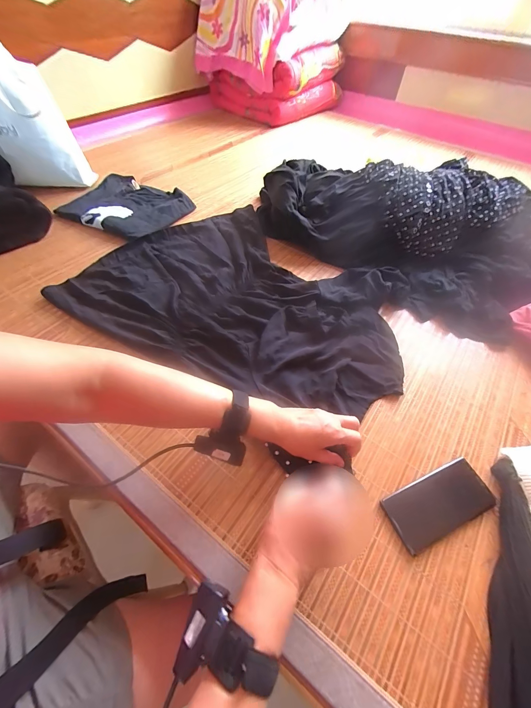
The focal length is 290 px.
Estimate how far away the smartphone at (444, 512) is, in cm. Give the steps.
Edges: (395, 530), (480, 477)
Real size parallel to the image plane ≈ 14.4 cm
Apparent size = √((480 − 395)² + (530 − 477)²) = 100 px
Depth = focal length × real size ÷ apparent size = 290 × 14.4 ÷ 100 = 41.8 cm
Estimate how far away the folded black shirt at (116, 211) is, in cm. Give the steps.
Edges: (54, 212), (195, 207)
Real size parallel to the image plane ≈ 40.7 cm
Apparent size = √((195 − 54)² + (212 − 207)²) = 141 px
Depth = focal length × real size ÷ apparent size = 290 × 40.7 ÷ 141 = 83.7 cm
